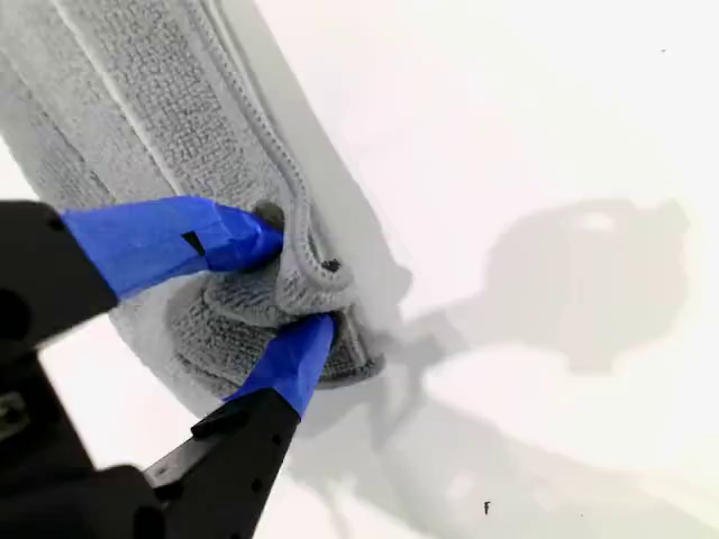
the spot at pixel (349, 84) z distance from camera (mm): 160
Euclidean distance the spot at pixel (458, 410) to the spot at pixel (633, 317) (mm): 68
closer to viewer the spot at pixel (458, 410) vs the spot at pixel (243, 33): spot at pixel (243, 33)
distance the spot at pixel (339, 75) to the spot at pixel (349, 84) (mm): 4
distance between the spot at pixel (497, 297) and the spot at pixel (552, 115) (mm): 59
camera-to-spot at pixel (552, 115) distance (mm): 147
